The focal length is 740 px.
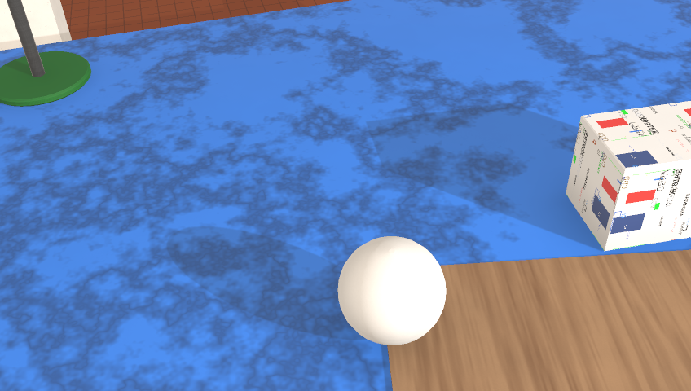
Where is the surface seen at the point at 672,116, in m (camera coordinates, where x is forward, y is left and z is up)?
(0.510, -0.227, 0.054)

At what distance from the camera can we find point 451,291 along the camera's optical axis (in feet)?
1.589

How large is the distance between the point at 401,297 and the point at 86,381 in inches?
7.72

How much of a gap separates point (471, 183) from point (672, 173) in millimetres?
151

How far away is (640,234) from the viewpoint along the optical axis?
506mm

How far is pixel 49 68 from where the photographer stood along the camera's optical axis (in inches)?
28.68

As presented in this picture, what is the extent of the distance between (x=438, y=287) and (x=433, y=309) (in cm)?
1.3

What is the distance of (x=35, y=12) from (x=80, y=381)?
4.017ft

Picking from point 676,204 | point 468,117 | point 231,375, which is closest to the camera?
point 231,375

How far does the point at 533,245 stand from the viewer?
20.40 inches

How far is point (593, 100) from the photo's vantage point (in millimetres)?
662

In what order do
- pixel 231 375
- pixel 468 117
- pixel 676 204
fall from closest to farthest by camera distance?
pixel 231 375, pixel 676 204, pixel 468 117

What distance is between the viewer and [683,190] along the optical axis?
487 millimetres

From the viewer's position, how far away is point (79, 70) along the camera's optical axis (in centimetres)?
72.2

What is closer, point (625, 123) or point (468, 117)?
point (625, 123)

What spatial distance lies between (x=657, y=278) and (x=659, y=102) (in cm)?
23.1

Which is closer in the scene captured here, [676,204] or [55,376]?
[55,376]

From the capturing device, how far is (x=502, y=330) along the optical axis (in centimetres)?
45.7

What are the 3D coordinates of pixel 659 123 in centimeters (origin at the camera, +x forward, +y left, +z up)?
(50.4, -21.5, 4.9)

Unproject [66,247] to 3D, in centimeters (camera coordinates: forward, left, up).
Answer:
(53.4, 20.3, -3.8)

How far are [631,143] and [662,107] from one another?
5.6 cm

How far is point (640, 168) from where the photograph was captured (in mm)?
467

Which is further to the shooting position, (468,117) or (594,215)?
(468,117)
